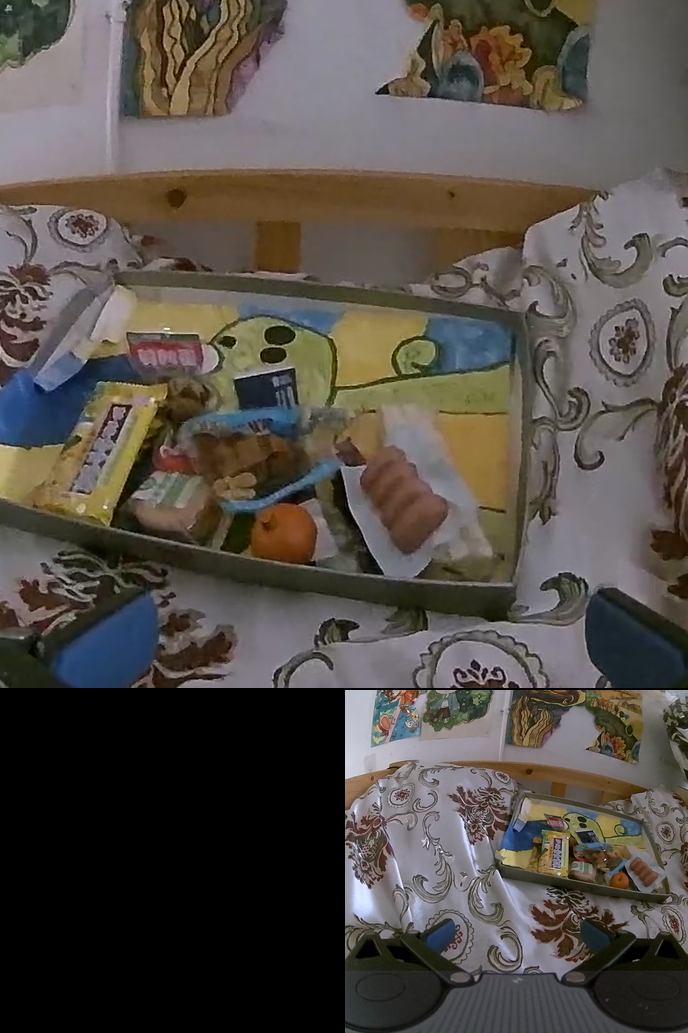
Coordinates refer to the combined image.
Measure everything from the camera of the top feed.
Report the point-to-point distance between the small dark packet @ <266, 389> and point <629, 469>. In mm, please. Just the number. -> 251
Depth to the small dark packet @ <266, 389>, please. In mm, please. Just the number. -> 460
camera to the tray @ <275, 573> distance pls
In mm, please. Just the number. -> 326
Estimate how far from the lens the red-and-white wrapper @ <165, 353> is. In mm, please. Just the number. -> 476
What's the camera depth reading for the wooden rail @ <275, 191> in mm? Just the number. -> 661
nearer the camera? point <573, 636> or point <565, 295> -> point <573, 636>
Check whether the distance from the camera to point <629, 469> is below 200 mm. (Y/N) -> N.
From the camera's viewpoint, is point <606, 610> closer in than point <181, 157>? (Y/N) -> Y.
